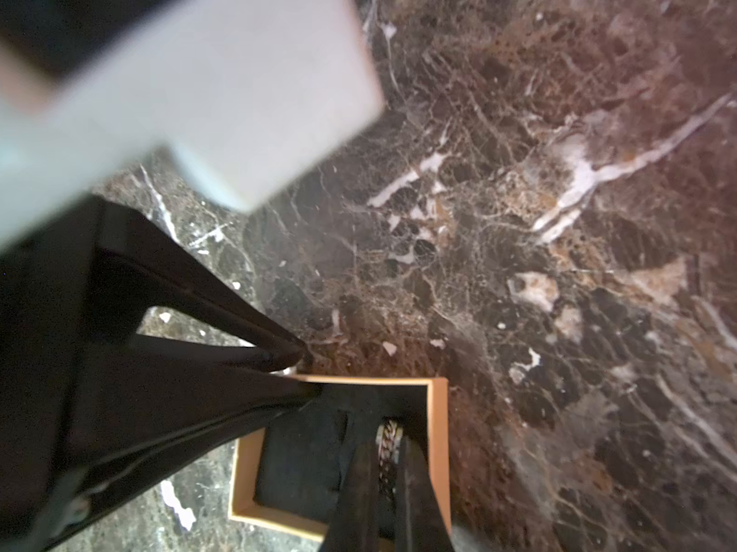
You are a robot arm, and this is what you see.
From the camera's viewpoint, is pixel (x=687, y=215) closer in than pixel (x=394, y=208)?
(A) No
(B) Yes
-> (B) Yes
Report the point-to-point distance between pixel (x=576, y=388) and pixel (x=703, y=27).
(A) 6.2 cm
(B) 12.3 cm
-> (B) 12.3 cm
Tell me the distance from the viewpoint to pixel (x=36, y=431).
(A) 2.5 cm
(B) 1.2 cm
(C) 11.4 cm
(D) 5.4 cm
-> (D) 5.4 cm
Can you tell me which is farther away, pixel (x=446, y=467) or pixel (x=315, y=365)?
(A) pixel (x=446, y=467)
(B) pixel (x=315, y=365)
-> (B) pixel (x=315, y=365)
